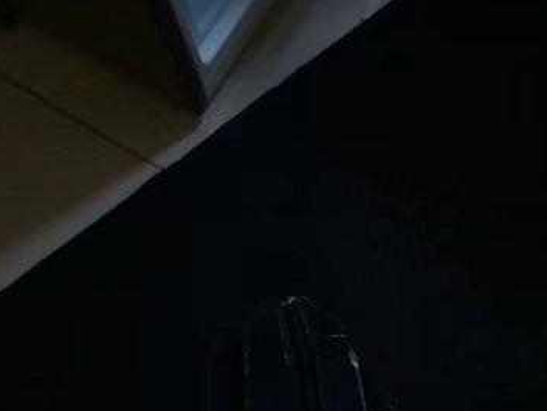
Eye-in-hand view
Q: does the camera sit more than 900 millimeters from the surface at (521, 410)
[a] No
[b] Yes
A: [a]
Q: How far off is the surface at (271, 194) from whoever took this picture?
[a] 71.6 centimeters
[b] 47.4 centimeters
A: [a]
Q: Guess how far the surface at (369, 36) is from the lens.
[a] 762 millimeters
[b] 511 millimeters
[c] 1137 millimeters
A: [a]
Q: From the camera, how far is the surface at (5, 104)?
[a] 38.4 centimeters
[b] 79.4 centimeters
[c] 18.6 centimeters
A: [b]
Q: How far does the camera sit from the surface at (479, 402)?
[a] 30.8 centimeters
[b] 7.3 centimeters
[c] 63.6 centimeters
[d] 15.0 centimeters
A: [c]
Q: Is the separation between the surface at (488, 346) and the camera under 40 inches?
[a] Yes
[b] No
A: [a]
